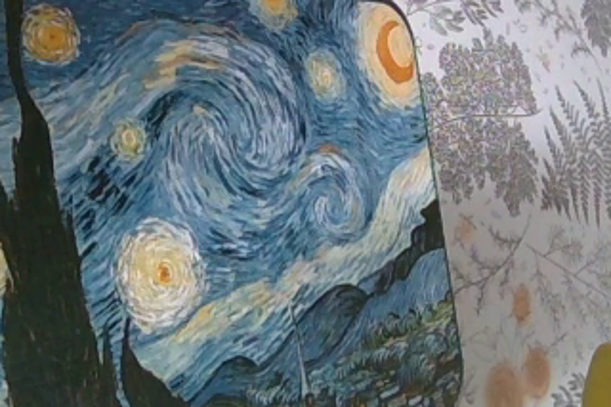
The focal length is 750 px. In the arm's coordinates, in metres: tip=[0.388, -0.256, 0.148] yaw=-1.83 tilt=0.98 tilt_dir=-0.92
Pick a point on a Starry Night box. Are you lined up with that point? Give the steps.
Starry Night box: pixel (107, 232)
Where the gripper would land if lowered vertically: (12, 361)
Gap right in the picture ≈ 0.020 m
Gap up in the picture ≈ 0.024 m
Picture right, in the arm's axes = (cos(yaw), sin(yaw)) = (cos(-1.83), sin(-1.83)) = (-0.256, -0.967)
Picture up, in the arm's axes = (-sin(yaw), cos(yaw)) = (0.967, -0.256)
Move = gap right × picture right + gap up × picture up = 0.020 × (-0.256, -0.967) + 0.024 × (0.967, -0.256) = (0.018, -0.025) m
Goal = tip + move = (0.388, -0.256) + (0.018, -0.025) = (0.406, -0.281) m
Distance to move = √(0.018² + (-0.025)²) = 0.031 m
Lined up (within 0.02 m)? 0.031 ≥ 0.02, so no
